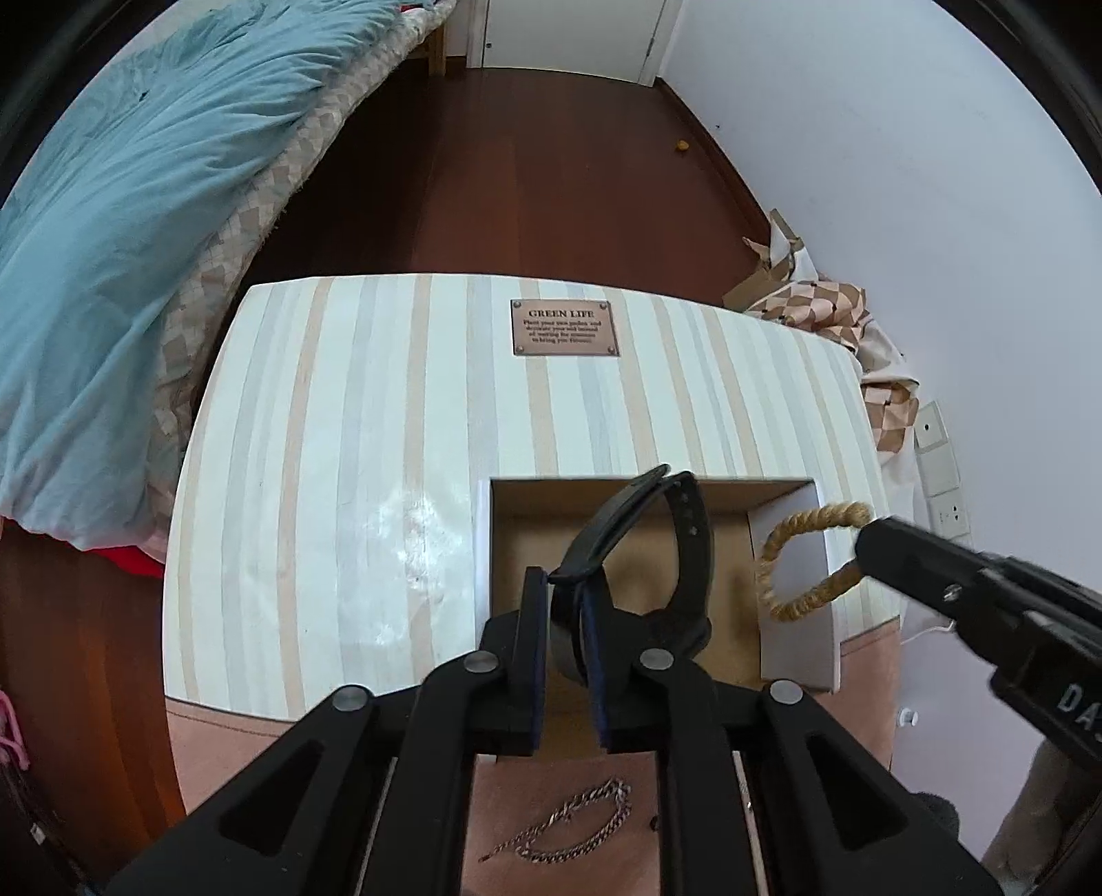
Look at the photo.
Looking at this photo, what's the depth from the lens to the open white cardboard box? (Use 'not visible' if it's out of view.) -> It's about 16.9 centimeters away.
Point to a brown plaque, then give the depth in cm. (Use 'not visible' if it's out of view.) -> x=565, y=328, 29.0 centimeters
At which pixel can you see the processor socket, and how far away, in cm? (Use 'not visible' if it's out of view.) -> not visible
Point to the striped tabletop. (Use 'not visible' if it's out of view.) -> x=345, y=449
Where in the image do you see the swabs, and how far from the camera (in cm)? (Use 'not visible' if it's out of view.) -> not visible
